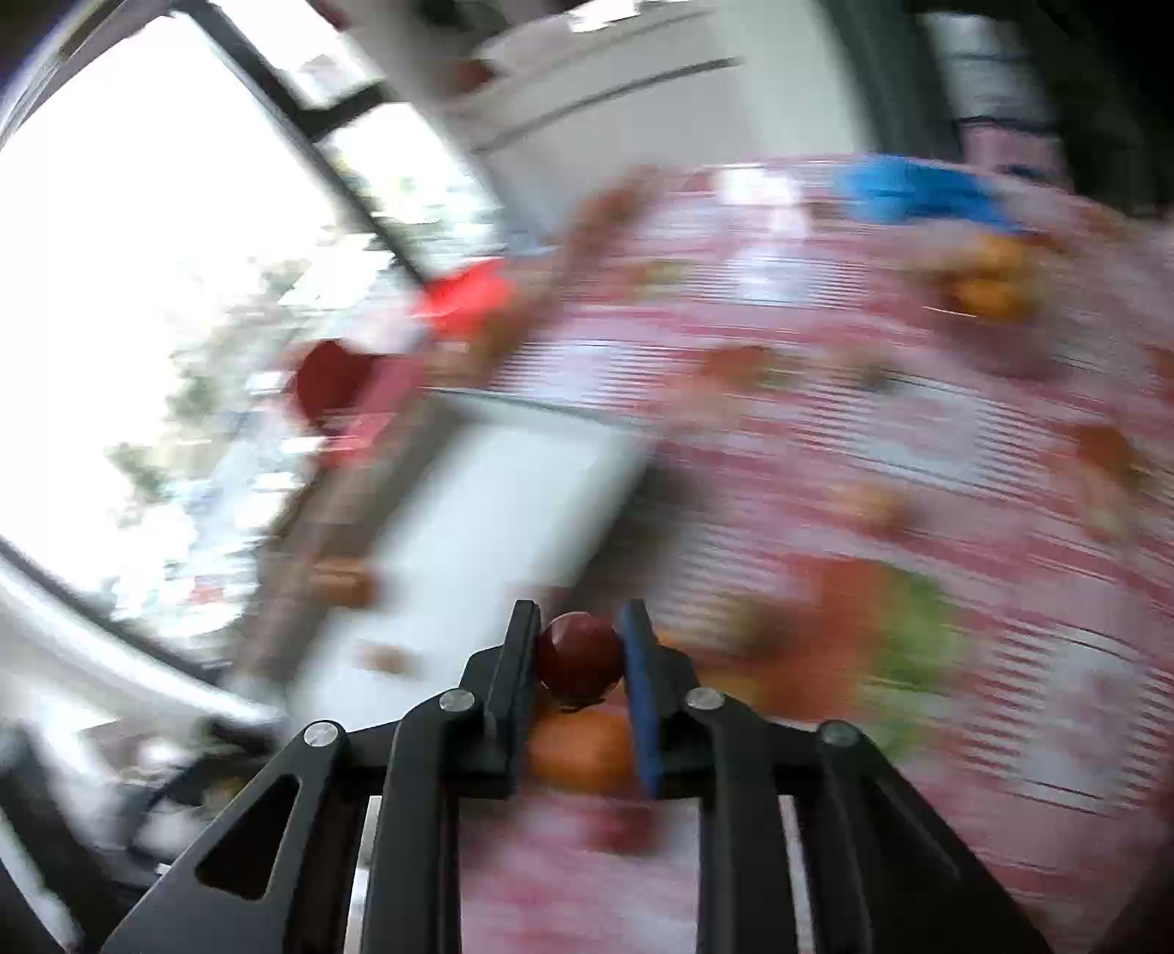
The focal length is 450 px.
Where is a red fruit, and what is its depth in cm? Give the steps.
Position in the image: (577, 650)
Endpoints: (546, 687), (612, 627)
Apparent span = √((612 - 546)² + (687 - 627)²) = 89 px
Physical span ≈ 2.1 cm
Distance from the camera = focal length × physical span / apparent span = 450 × 2.1 / 89 = 10.6 cm
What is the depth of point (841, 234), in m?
0.298
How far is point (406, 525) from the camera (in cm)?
34.8
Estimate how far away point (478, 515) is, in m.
0.312
